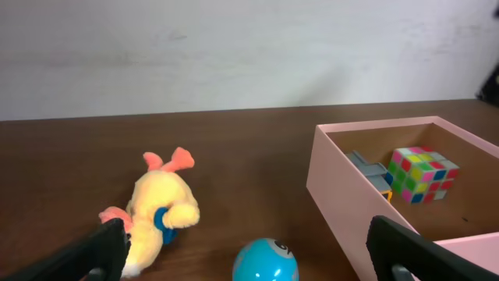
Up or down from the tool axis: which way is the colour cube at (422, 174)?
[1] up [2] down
[2] down
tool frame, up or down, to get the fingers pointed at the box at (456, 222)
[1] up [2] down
[2] down
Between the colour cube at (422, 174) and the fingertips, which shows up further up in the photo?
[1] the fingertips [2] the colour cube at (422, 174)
[2] the colour cube at (422, 174)
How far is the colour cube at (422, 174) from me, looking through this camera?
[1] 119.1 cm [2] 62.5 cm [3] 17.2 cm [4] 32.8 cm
[4] 32.8 cm
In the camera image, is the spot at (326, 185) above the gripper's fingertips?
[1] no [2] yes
[2] yes
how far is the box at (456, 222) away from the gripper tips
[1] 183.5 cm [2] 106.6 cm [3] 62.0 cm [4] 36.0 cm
[4] 36.0 cm
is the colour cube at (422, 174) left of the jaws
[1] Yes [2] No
[2] No
